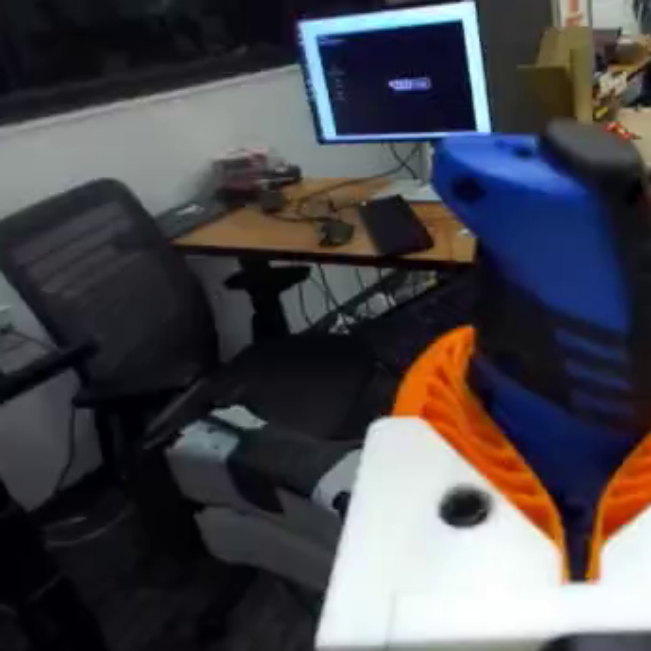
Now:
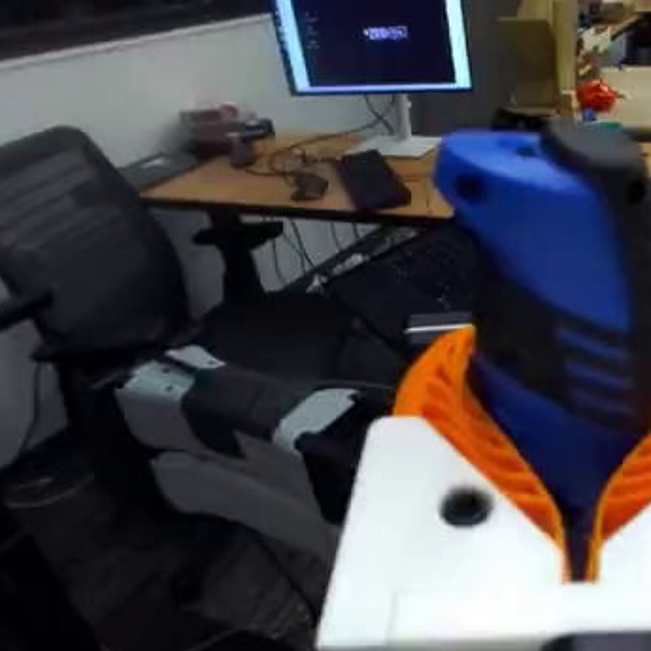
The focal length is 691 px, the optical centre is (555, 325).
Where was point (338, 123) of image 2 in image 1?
[364, 170]
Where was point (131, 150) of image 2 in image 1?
[166, 198]
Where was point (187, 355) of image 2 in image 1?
[231, 414]
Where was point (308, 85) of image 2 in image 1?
[335, 134]
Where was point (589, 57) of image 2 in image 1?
[606, 100]
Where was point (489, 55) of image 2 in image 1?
[508, 100]
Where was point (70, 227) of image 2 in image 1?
[109, 275]
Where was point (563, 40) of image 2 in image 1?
[580, 85]
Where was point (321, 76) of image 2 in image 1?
[347, 125]
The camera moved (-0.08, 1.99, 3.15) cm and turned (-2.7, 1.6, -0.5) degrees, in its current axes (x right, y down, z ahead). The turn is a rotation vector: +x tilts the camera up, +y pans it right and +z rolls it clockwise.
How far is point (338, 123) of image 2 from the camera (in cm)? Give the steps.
Same point in image 1: (364, 170)
Lens distortion: small
Corrected for the turn = (364, 170) rotated by (2.7, -1.6, 0.5) degrees = (342, 132)
Shift in y = 132 - 123 = 9 px, too small to triangulate
Depth ≈ 309.6 cm
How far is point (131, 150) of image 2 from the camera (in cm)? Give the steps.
Same point in image 1: (166, 198)
Lens distortion: small
Corrected for the turn = (166, 198) rotated by (2.7, -1.6, 0.5) degrees = (137, 158)
Shift in y = 158 - 150 = 8 px, too small to triangulate
Depth ≈ 220.2 cm
